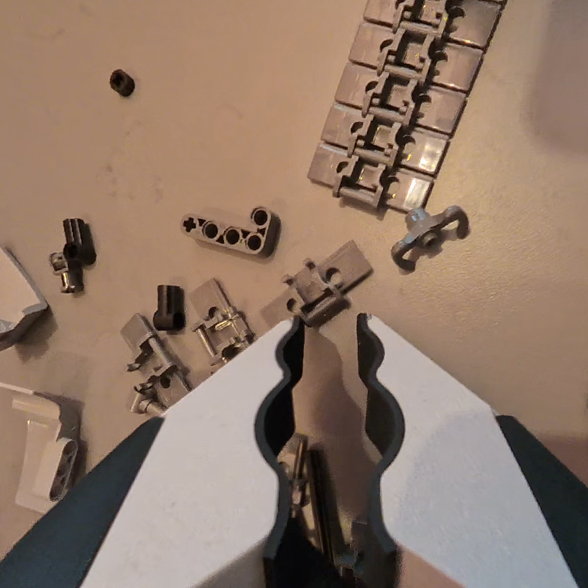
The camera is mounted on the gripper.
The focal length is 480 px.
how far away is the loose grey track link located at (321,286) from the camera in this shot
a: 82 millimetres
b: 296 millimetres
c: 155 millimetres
c

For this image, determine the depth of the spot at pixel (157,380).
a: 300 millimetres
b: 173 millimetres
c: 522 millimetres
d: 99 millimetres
b

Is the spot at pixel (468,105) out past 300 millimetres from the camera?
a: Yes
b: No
b

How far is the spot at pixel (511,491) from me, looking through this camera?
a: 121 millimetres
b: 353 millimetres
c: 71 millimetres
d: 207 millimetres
c

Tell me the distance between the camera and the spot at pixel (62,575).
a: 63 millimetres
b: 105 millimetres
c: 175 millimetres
a

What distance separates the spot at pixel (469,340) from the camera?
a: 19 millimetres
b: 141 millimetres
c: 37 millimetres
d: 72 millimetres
b

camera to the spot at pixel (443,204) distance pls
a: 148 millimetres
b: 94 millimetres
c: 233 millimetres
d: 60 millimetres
a

